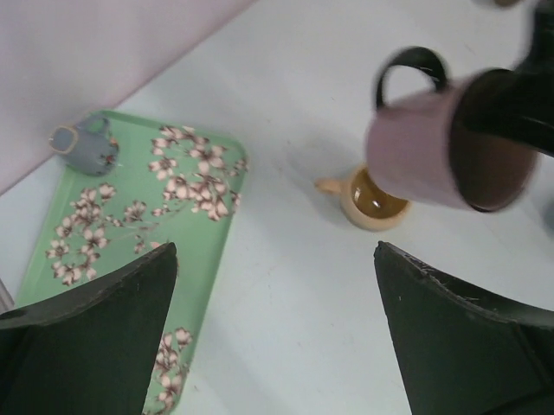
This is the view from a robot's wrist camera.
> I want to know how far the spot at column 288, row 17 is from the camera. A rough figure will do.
~0.59 m
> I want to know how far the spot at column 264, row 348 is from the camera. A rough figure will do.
~0.51 m
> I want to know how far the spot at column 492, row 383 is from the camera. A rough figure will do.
~0.07 m
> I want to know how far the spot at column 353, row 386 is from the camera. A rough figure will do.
~0.49 m
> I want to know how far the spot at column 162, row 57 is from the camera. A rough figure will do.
~0.58 m
